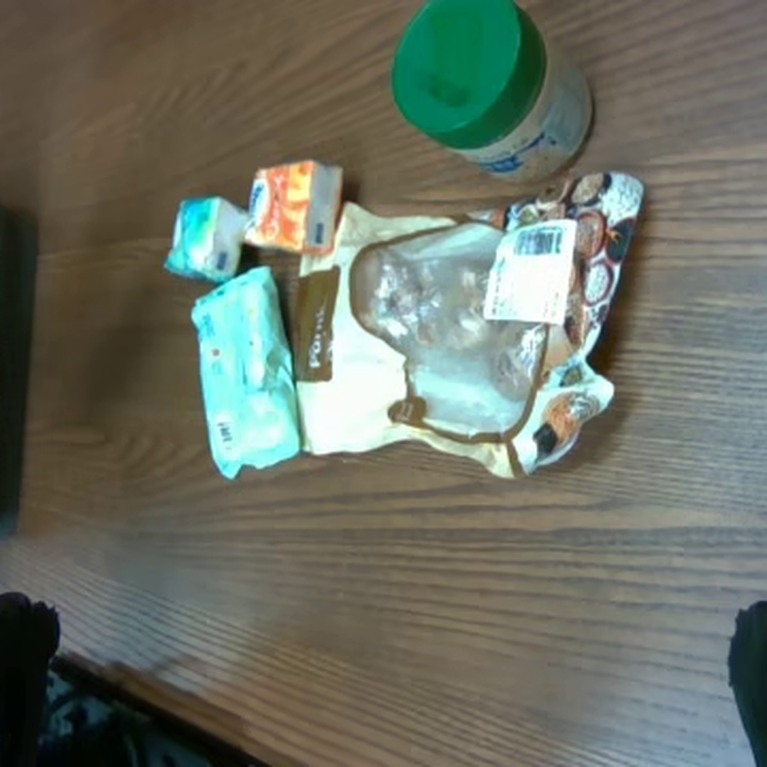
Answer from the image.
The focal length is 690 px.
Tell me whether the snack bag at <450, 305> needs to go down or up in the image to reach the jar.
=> Up
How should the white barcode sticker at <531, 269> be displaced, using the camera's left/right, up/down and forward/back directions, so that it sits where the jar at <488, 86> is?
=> Left by 2.5 centimeters, then up by 7.0 centimeters, then back by 4.1 centimeters
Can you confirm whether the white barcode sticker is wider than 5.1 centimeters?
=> No
